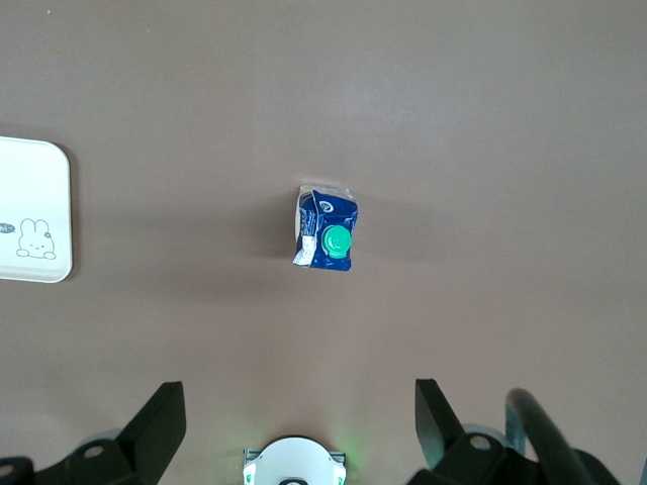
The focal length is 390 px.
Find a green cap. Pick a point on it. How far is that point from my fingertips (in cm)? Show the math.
Where the fingertips would meet: pixel (300, 386), depth: about 16.4 cm
Green cap: pixel (336, 239), depth: about 42.8 cm
Forward = object depth - fingertip depth = 42.8 - 16.4 = 26.4 cm
Right of the fingertips: about 2.2 cm
Down from the fingertips: about -6.4 cm
Distance = sqrt(forward^2 + right^2 + down^2) = sqrt(26.4^2 + 2.2^2 + (-6.4)^2) = 27.3 cm
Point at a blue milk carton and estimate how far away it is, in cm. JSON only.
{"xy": [327, 209], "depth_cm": 43.9}
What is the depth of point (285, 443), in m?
0.697
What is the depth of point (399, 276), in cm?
65.1
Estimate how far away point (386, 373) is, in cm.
69.3
